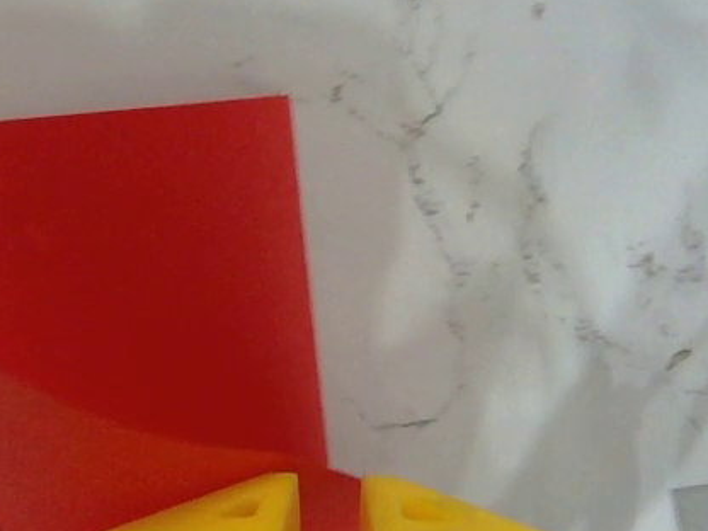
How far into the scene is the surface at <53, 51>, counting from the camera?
roughly 8.9 cm
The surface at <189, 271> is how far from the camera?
roughly 10.4 cm
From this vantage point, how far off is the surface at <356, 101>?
roughly 12.2 cm
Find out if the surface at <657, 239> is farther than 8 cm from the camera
yes
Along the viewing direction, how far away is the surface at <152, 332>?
roughly 10.1 cm
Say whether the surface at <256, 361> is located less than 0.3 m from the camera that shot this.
yes
